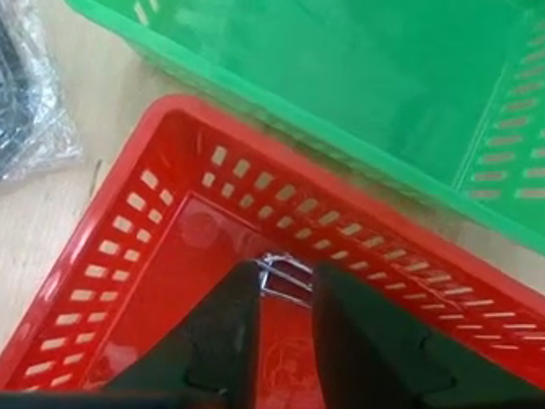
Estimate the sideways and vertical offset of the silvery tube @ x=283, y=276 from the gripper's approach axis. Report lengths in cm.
right 0.3, down 3.4
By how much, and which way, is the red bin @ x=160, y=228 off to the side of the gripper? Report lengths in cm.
left 3.8
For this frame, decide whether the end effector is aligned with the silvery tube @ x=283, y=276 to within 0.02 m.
no
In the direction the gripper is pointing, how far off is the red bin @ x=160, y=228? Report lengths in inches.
2.6
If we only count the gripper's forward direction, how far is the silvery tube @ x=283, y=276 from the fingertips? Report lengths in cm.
6.5
